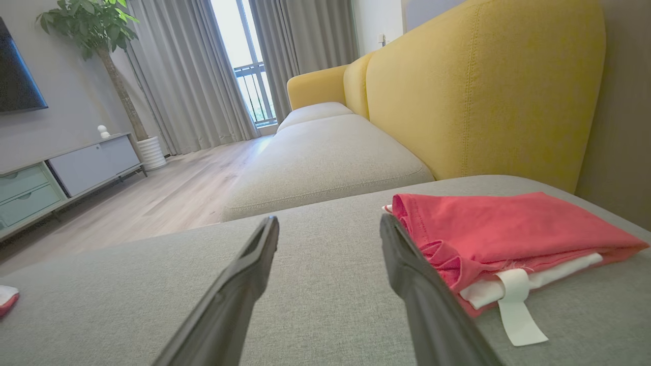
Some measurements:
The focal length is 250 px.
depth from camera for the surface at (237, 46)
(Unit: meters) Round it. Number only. 3.3
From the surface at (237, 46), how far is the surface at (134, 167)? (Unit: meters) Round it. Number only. 2.1
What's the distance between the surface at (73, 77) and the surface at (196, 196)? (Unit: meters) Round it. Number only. 2.1
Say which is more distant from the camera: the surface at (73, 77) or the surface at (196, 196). surface at (73, 77)
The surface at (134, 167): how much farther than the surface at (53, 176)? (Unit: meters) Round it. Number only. 0.8
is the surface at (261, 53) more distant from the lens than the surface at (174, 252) yes
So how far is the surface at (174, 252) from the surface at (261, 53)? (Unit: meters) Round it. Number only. 3.5
